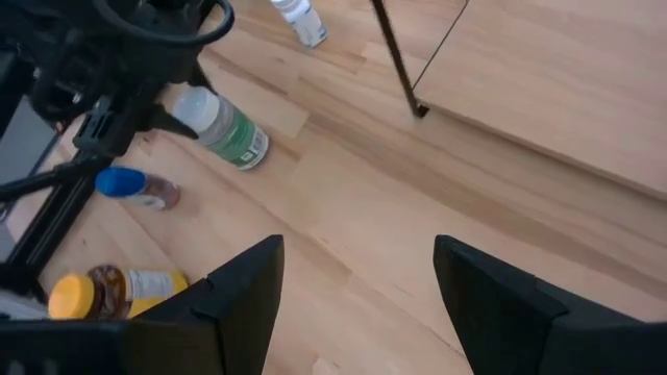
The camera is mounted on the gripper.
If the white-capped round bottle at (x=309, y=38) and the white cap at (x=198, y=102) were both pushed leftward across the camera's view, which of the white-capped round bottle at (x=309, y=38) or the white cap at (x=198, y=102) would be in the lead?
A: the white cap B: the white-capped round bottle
A
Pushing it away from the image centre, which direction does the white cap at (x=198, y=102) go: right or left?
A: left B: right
A
